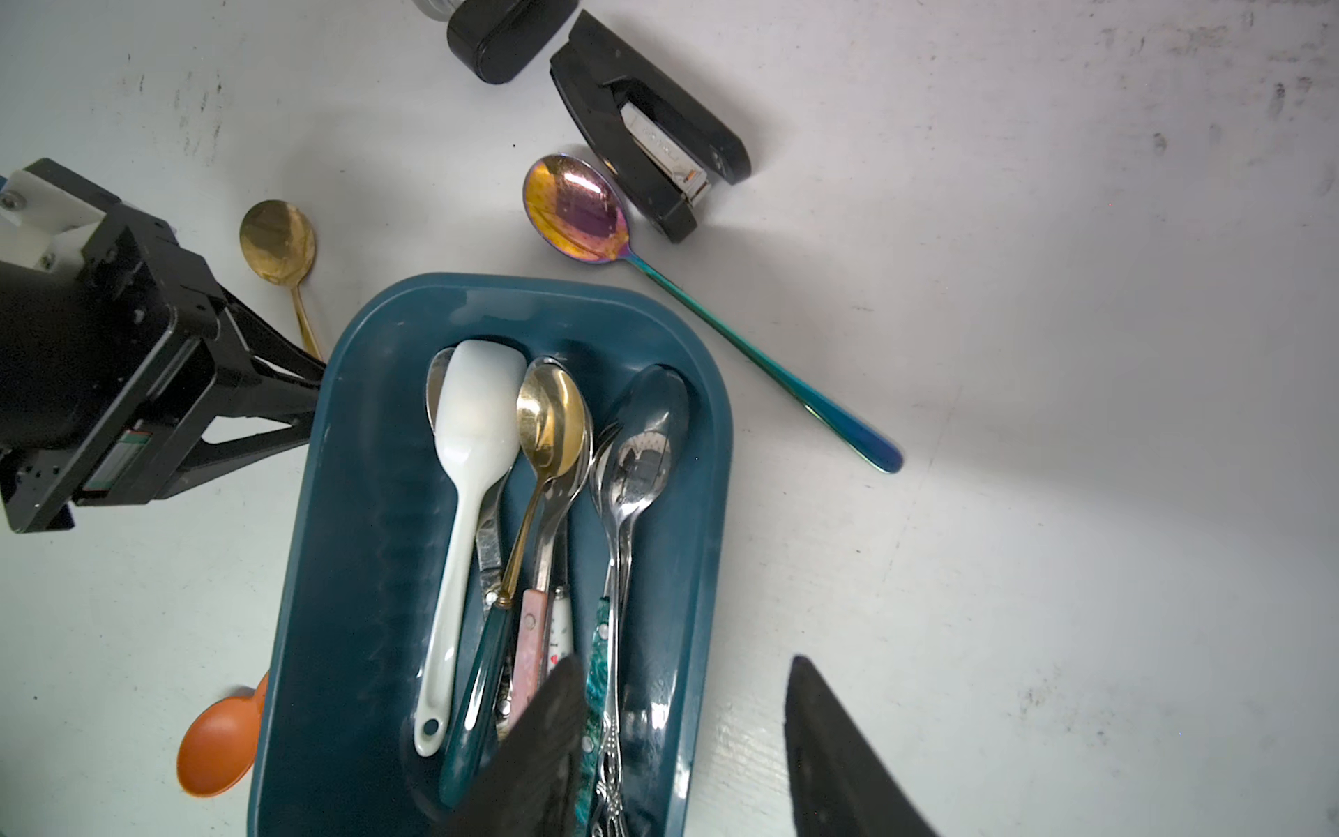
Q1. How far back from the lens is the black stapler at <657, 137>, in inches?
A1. Estimated at 8.2 inches.

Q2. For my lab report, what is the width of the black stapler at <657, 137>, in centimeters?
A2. I'd put it at 4.5 centimeters.

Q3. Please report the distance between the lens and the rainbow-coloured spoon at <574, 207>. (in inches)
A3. It's roughly 8.6 inches from the lens.

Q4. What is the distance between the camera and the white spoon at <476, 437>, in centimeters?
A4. It's 21.5 centimeters away.

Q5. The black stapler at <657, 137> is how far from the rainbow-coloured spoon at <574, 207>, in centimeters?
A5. Looks like 4.7 centimeters.

